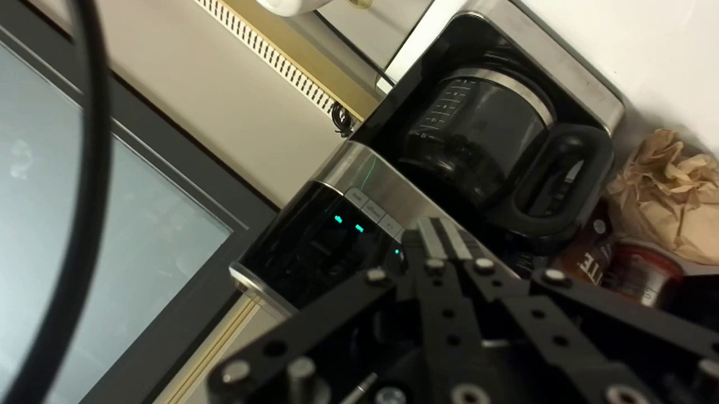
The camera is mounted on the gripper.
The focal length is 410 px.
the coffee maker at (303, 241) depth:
29.3 centimetres
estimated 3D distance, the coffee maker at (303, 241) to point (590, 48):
30.9 centimetres
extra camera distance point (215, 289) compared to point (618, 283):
24.9 centimetres
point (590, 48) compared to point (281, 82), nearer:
point (590, 48)
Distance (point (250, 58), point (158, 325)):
48.7 centimetres
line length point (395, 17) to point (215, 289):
55.3 centimetres
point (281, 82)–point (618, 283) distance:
60.3 centimetres
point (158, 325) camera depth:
68.4 centimetres
